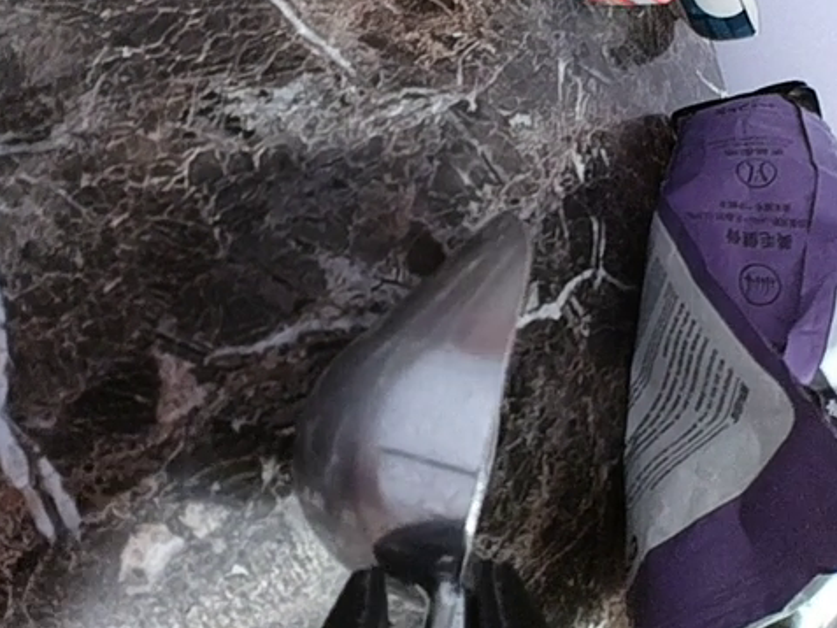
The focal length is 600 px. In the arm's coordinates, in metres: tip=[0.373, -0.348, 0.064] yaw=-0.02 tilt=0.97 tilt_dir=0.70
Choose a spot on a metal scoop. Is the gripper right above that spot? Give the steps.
Metal scoop: pixel (400, 421)
Spot straight below the gripper: (264, 532)
Gap right in the picture ~ -0.008 m (measured parallel to the ground, though from here the point appears right of the landing spot)
Gap up in the picture ~ 0.031 m
Picture right, in the arm's axes = (cos(yaw), sin(yaw)) = (cos(-0.02), sin(-0.02)) = (1.000, -0.020)
Picture up, in the arm's axes = (-sin(yaw), cos(yaw)) = (0.020, 1.000)
Move = gap right * picture right + gap up * picture up = -0.008 * (1.000, -0.020) + 0.031 * (0.020, 1.000) = (-0.007, 0.031) m
Goal = tip + move = (0.373, -0.348) + (-0.007, 0.031) = (0.366, -0.317) m
Length of the move = sqrt((-0.007)**2 + 0.031**2) = 0.032 m
Lined up (within 0.02 m)? 0.032 >= 0.02, so no
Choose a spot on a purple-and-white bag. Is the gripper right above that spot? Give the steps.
Purple-and-white bag: pixel (778, 360)
Spot straight below the gripper: (264, 532)
Gap right in the picture ~ 0.132 m
Gap up in the picture ~ 0.036 m
Picture right, in the arm's axes = (cos(yaw), sin(yaw)) = (cos(-0.02), sin(-0.02)) = (1.000, -0.020)
Picture up, in the arm's axes = (-sin(yaw), cos(yaw)) = (0.020, 1.000)
Move = gap right * picture right + gap up * picture up = 0.132 * (1.000, -0.020) + 0.036 * (0.020, 1.000) = (0.133, 0.033) m
Goal = tip + move = (0.373, -0.348) + (0.133, 0.033) = (0.506, -0.315) m
Length of the move = sqrt(0.133**2 + 0.033**2) = 0.137 m
Lined up (within 0.02 m)? 0.137 >= 0.02, so no
